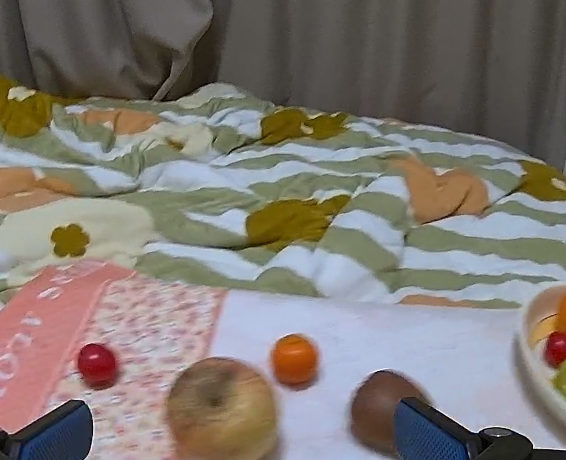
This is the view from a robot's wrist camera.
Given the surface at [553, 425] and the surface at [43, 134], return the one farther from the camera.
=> the surface at [43, 134]
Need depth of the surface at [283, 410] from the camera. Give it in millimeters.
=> approx. 342 mm
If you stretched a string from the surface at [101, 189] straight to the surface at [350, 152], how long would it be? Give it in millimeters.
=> approx. 567 mm
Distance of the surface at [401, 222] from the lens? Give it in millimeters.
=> approx. 887 mm
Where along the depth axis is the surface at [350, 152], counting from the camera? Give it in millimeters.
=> approx. 1159 mm
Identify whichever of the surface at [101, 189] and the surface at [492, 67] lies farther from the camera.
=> the surface at [492, 67]
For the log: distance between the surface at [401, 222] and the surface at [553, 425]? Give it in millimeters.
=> approx. 576 mm
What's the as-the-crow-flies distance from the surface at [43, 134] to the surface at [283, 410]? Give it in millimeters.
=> approx. 908 mm
